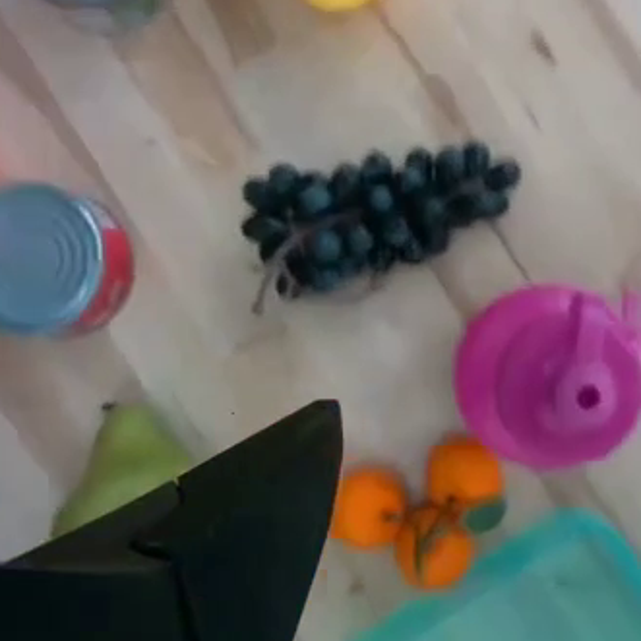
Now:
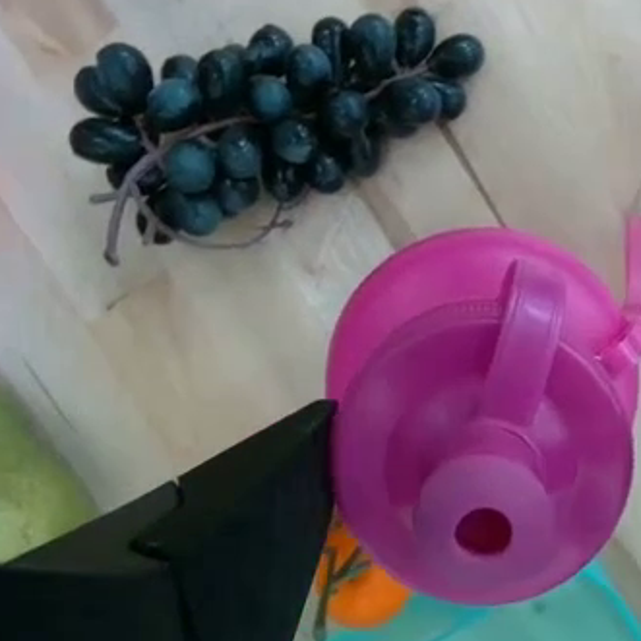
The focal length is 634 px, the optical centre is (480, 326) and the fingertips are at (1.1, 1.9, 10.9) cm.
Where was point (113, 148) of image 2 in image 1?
[272, 232]
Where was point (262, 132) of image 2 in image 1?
[374, 222]
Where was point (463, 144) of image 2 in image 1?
[504, 233]
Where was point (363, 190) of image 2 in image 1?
[433, 265]
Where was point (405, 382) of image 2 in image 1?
[530, 352]
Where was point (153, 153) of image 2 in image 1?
[296, 236]
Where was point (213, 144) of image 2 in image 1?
[342, 230]
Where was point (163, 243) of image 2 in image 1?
[294, 299]
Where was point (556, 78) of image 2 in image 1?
[569, 189]
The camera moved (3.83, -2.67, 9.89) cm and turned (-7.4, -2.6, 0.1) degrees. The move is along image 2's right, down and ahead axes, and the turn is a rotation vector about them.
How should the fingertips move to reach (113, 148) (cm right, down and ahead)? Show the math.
In image 1: (272, 232)
Lens distortion: small
With the camera's turn undone = (272, 232) rotated by (7.4, 2.6, -0.1) degrees = (298, 148)
Parallax in x = 298 − 113 = 185 px
Pixels from centre = 298 − 480 = -182 px
Depth = (focal length × move right − pixels from centre × move ahead) ÷ parallax = (634 × 3.83 − (-182) × 9.89) ÷ 185 = (2428.22 − (-1799.98)) ÷ 185 = 4228.2 ÷ 185 = 22.9 cm
Right of the camera ≈ -13.4 cm
Down from the camera ≈ -6.5 cm
From the fingertips = (right, down, depth) − fingertips = (-13.4, -6.5, 22.9) − (1.1, 1.9, 10.9) = (-14.5, -8.4, 12.0) cm
Between the fingers? no
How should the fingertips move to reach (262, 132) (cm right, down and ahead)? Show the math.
In image 1: (374, 222)
Lens distortion: small
With the camera's turn undone = (374, 222) rotated by (7.4, 2.6, -0.1) degrees = (400, 137)
Parallax in x = 400 − 262 = 138 px
Pixels from centre = 400 − 480 = -80 px
Depth = (focal length × move right − pixels from centre × move ahead) ÷ parallax = (634 × 3.83 − (-80) × 9.89) ÷ 138 = (2428.22 − (-791.2)) ÷ 138 = 3219.42 ÷ 138 = 23.3 cm
Right of the camera = (x − centre x) × depth ÷ focal length = (262 − 480) × 23.3 ÷ 634 = -8.0 cm
Down from the camera = (y − centre y) × depth ÷ focal length = (132 − 326) × 23.3 ÷ 634 = -7.1 cm
From the fingertips = (right, down, depth) − fingertips = (-8.0, -7.1, 23.3) − (1.1, 1.9, 10.9) = (-9.1, -9.0, 12.4) cm
Between the fingers? no
